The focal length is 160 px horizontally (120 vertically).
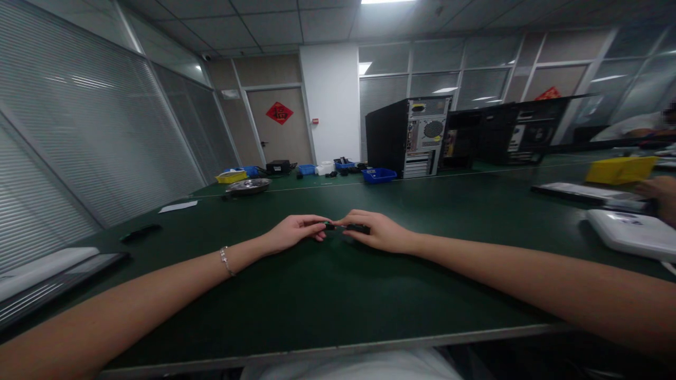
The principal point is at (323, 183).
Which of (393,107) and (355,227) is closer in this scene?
(355,227)

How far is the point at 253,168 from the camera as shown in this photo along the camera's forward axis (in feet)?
3.92

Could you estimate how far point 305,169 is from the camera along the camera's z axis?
1031 millimetres

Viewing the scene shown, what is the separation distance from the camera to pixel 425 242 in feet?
0.81

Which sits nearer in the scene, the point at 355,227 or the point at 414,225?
the point at 355,227

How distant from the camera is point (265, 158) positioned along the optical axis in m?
3.74

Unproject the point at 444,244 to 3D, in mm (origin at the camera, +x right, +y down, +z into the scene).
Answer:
(173, 117, 235)

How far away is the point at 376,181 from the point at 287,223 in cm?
52.9

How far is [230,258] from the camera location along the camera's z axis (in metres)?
0.24

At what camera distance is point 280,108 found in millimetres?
3053

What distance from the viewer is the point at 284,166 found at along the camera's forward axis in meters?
1.14

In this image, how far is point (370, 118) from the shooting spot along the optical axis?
3.109 feet

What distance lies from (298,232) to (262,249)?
0.07m

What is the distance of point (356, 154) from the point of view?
138.39 inches

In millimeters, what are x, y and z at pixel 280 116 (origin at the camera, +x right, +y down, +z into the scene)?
(-859, -1720, 3159)

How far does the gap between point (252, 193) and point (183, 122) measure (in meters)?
3.57

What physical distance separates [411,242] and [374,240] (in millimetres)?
55

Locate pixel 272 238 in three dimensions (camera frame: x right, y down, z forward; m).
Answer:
(-0.089, 0.124, 0.279)

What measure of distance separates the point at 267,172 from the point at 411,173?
0.86 m

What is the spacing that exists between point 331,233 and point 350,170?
68.7 cm
